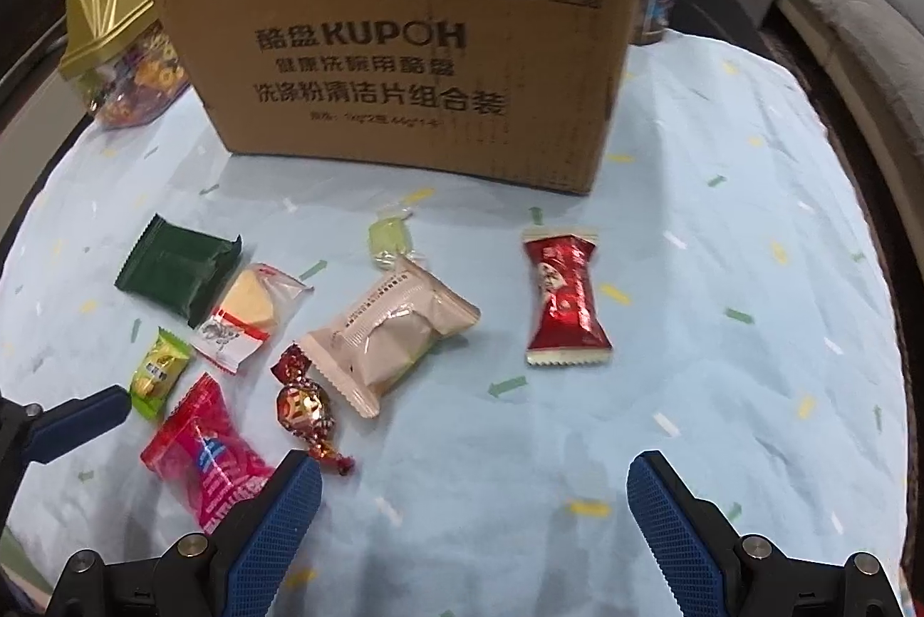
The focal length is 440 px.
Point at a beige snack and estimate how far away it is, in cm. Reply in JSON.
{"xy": [370, 346], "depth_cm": 16.3}
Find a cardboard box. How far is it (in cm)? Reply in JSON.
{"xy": [446, 21], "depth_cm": 14.0}
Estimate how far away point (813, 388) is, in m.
0.169
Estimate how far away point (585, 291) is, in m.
0.178
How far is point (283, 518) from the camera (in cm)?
8.9
